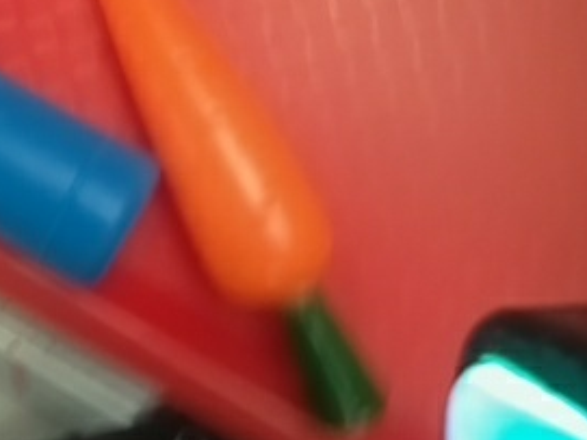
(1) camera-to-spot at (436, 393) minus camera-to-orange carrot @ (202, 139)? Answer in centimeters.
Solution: 3.8 cm
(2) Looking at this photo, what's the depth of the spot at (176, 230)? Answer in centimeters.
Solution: 15.7 cm
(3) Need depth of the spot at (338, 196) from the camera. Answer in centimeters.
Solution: 17.5 cm
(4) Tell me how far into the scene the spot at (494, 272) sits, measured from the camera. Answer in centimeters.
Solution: 18.3 cm
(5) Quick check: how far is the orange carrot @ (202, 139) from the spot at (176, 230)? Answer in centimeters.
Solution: 2.3 cm
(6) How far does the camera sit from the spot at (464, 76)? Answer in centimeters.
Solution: 17.8 cm
